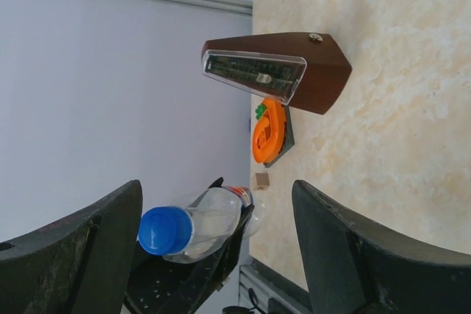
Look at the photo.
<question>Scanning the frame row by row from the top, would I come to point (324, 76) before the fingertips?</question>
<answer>Yes.</answer>
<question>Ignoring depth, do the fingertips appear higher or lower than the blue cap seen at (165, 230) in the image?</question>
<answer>Higher.</answer>
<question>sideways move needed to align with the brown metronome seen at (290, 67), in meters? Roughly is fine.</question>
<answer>0.09 meters right.</answer>
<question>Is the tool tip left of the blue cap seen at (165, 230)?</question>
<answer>No.</answer>
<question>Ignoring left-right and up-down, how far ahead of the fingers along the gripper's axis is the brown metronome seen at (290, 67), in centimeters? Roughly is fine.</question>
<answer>Approximately 28 centimeters.</answer>
